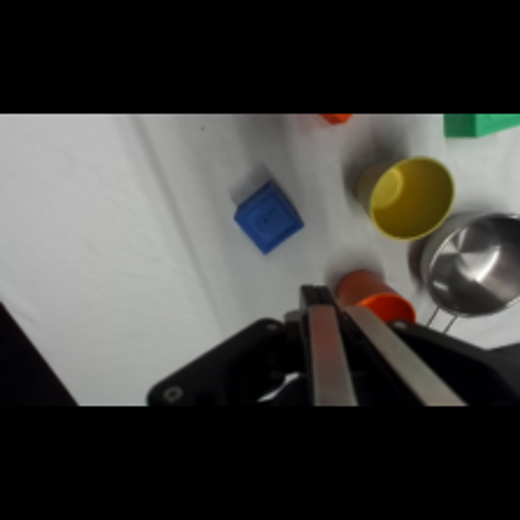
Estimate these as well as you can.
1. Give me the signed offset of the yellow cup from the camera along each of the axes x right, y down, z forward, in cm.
(17.2, -7.6, 32.6)
